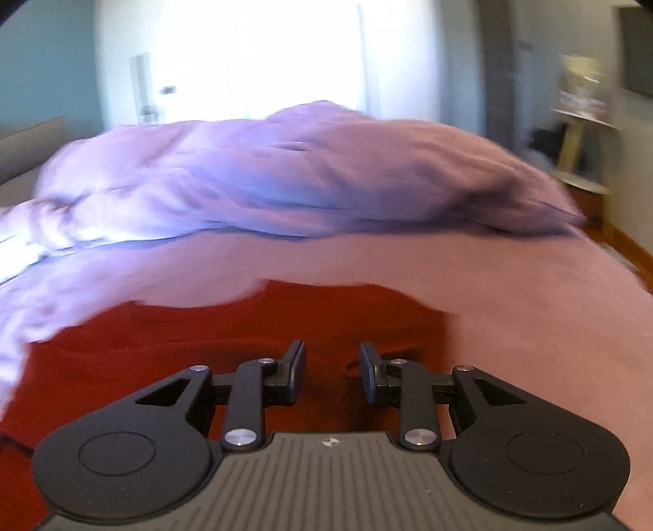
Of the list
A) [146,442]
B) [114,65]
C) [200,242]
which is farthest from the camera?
[114,65]

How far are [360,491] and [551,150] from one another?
7.621 ft

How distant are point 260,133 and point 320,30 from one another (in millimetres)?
1563

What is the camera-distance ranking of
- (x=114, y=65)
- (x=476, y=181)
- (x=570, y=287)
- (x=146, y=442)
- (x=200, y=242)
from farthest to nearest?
(x=114, y=65) > (x=200, y=242) > (x=476, y=181) > (x=570, y=287) > (x=146, y=442)

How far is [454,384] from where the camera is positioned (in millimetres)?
84

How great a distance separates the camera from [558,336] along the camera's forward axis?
225 mm

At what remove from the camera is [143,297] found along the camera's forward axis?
0.357 m

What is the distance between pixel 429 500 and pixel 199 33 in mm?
2486

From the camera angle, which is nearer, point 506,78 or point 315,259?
point 315,259

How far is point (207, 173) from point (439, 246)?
0.408 meters

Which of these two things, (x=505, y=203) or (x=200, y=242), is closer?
(x=505, y=203)

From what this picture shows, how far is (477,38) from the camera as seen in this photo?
6.862 feet

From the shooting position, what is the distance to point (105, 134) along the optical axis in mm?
779

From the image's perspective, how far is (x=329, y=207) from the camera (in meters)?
0.445

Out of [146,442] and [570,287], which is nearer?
[146,442]

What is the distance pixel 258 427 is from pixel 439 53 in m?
3.285

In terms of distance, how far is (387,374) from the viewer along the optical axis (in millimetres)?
96

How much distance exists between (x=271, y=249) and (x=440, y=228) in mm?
249

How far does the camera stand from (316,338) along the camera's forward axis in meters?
0.250

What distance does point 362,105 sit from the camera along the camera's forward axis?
192.9 cm

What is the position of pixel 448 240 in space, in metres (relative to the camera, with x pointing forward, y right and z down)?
(0.394, 0.161, -0.050)

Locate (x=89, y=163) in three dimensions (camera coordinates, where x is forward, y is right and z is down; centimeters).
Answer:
(70.6, -78.9, -36.9)

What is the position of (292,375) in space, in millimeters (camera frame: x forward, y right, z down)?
(95, -13, 32)
